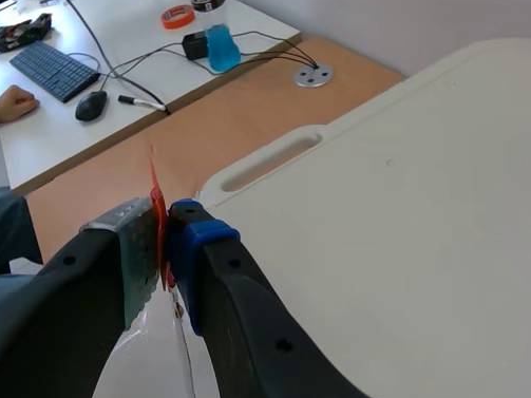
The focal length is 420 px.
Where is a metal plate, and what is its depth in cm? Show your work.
Location: (309, 76)
Opposite edges: (295, 75), (333, 75)
Apparent size = 333 - 295 = 38 px
Physical size ≈ 7.2 cm
Depth = focal length * physical size / apparent size = 420 * 7.2 / 38 = 79.6 cm
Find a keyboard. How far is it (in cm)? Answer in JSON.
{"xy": [61, 75], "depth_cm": 103.7}
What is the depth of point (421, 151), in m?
0.32
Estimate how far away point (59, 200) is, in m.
0.76
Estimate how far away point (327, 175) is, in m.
0.34
